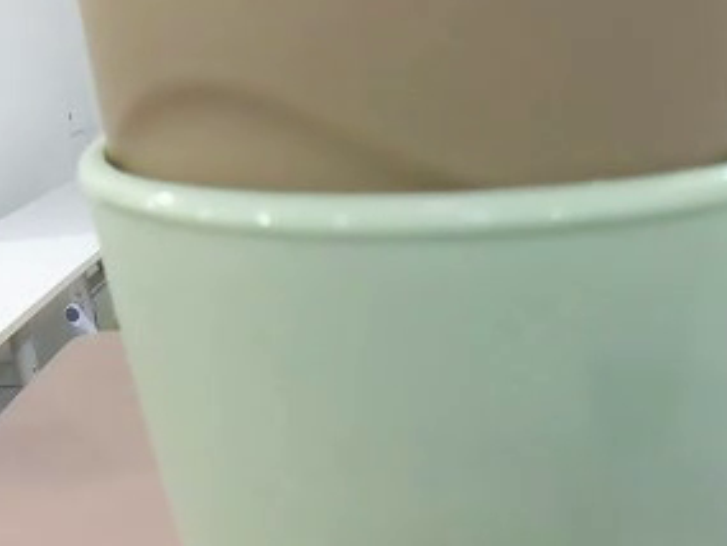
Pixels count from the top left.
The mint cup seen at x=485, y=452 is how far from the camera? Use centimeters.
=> 7.2cm
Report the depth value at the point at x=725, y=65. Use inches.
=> 2.5in
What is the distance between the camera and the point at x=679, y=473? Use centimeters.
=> 7.4cm
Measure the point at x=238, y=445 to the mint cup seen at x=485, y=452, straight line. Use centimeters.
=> 2.2cm
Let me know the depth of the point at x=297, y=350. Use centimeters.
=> 7.2cm
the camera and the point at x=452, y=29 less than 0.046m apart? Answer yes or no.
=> no
